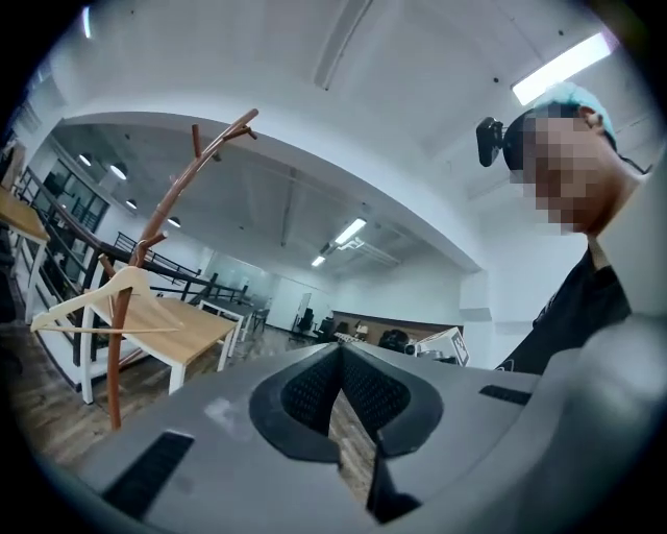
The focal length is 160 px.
1. Can you measure the surface at (x=443, y=257) to the surface at (x=406, y=176) (m)?
1.80 m
2. Can you measure the surface at (x=254, y=176) to the surface at (x=252, y=265) (m)?
3.18 m
3. Can you measure the surface at (x=223, y=137) to the surface at (x=440, y=212) (m)?
1.75 m
4. Give me the range from the camera to the surface at (x=443, y=257). I need it in m.
2.42 m
5. The surface at (x=223, y=137) or the surface at (x=440, y=212), farther from camera?
the surface at (x=440, y=212)
